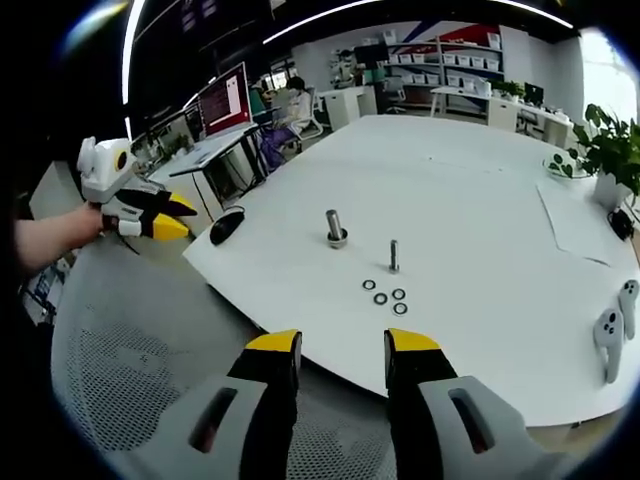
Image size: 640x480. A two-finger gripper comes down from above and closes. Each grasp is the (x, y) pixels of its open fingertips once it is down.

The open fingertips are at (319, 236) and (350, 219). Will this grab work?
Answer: Yes

